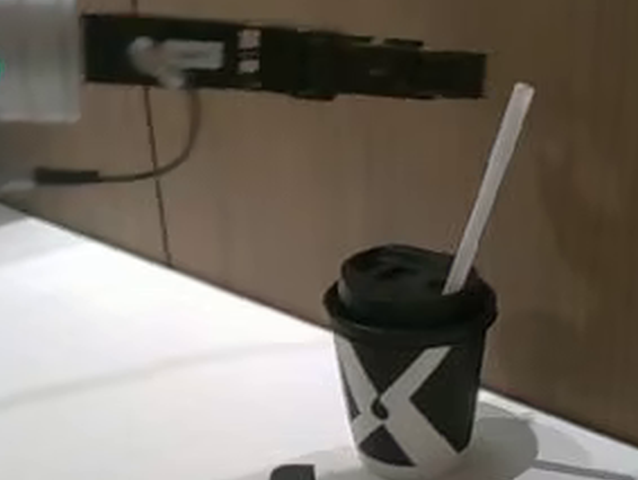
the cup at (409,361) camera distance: 42.8 centimeters.
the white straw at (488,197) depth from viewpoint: 41.1 centimeters.
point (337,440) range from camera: 50.8 centimeters.
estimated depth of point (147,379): 59.4 centimeters.
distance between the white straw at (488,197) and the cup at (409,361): 8.8 centimeters.
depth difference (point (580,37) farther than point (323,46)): 8.6 centimeters.
